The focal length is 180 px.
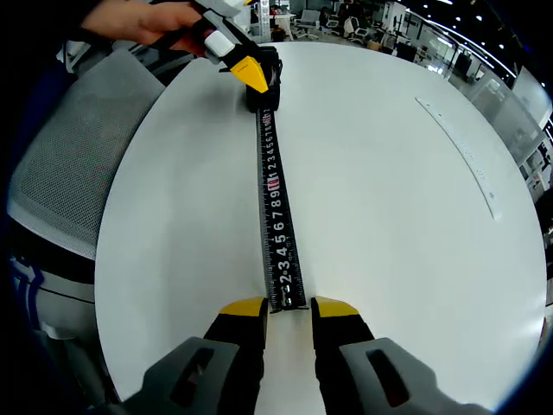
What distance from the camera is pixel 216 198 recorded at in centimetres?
16.6

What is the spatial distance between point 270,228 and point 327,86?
0.27m

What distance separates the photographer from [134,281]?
0.13 metres

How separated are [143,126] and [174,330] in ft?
1.10

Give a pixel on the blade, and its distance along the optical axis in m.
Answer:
(276, 198), 0.150 m

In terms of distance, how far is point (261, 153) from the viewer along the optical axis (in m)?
0.18

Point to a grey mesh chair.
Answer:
(79, 156)

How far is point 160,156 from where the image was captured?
0.20 meters

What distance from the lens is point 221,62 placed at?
0.35 m

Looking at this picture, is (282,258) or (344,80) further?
(344,80)

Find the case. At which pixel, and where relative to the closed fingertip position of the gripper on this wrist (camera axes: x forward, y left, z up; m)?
(271, 83), offset (0.061, 0.019, 0.221)

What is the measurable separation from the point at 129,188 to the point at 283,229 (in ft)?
0.70

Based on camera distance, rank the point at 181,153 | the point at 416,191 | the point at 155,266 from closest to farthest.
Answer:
the point at 155,266 < the point at 416,191 < the point at 181,153

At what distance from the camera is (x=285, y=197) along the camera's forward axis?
5.86 inches

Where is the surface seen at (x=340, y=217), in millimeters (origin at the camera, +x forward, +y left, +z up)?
(155, -49, -5)

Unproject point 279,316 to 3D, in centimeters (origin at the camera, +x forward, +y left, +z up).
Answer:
(12.2, 0.3, -7.8)

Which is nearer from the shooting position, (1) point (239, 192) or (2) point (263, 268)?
(2) point (263, 268)

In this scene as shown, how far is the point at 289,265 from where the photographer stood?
0.404ft

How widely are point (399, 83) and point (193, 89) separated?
47.2 centimetres

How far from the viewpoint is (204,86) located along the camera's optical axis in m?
0.28
